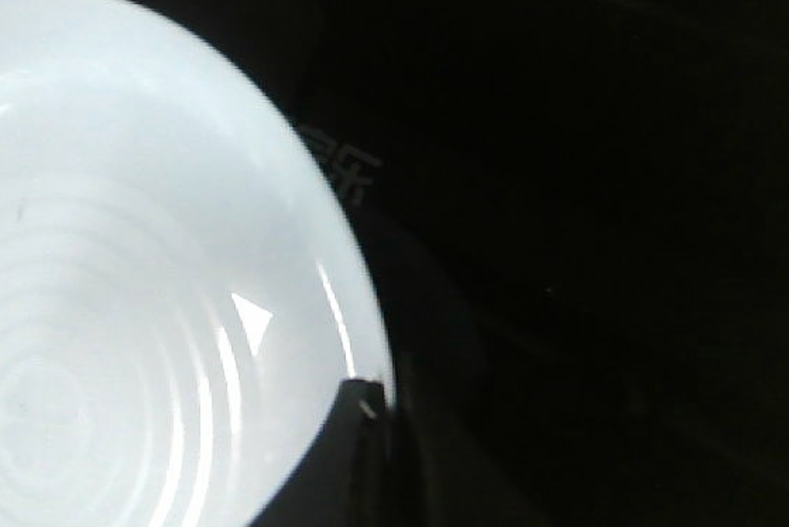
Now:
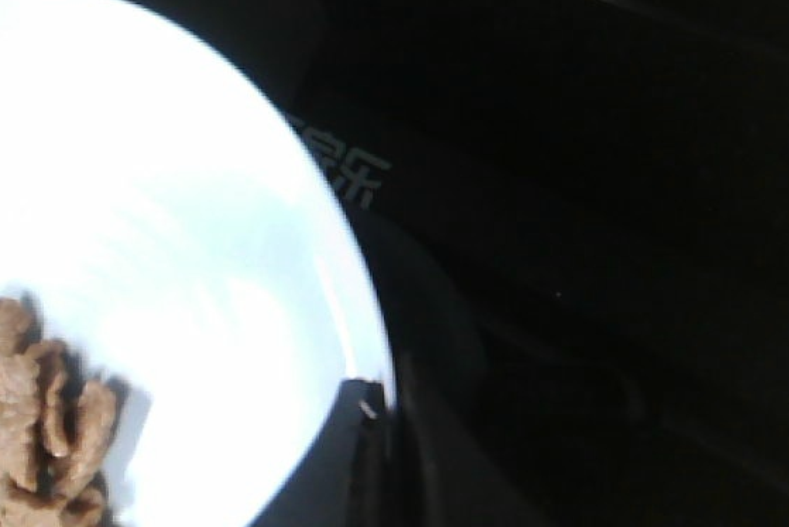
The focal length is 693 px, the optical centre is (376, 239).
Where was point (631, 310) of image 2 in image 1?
[627, 311]
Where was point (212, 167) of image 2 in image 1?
[200, 161]
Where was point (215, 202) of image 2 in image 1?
[202, 197]
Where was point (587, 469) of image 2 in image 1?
[582, 473]
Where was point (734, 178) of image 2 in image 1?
[732, 178]
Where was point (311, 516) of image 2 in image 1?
on the gripper
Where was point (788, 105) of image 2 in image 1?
[787, 104]
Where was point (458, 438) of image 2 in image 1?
on the gripper
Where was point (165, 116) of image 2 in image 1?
[153, 108]
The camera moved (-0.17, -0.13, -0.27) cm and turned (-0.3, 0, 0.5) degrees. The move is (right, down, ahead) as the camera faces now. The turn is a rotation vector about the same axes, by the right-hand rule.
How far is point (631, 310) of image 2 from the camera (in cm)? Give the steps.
In image 1: (627, 311)
Lens distortion: small
With the camera's turn undone = (627, 311) rotated by (0.3, 0, -0.5) degrees = (627, 305)
Shift in y = 305 - 310 = -5 px, too small to triangulate
Depth by eye: about 17.4 cm
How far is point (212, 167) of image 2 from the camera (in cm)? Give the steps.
In image 1: (200, 161)
Lens distortion: small
With the camera's turn undone = (200, 161) rotated by (0.3, 0, -0.5) degrees = (199, 159)
Shift in x = 199 - 212 = -13 px
Pixels from centre = 199 - 376 = -177 px
Depth = (focal length * move right - pixels from centre * move ahead) / shift = (693 * (-0.17) - (-177) * (-0.27)) / (-13) = (-117.81 - 47.79) / (-13) = -165.6 / (-13) = 12.7 cm
